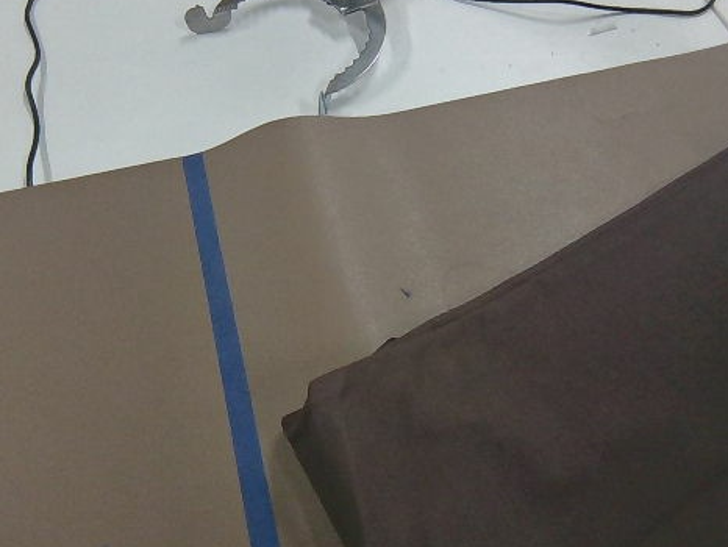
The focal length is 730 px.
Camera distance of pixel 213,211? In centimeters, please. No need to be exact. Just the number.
34

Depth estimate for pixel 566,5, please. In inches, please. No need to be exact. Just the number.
23

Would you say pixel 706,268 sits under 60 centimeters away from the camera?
Yes

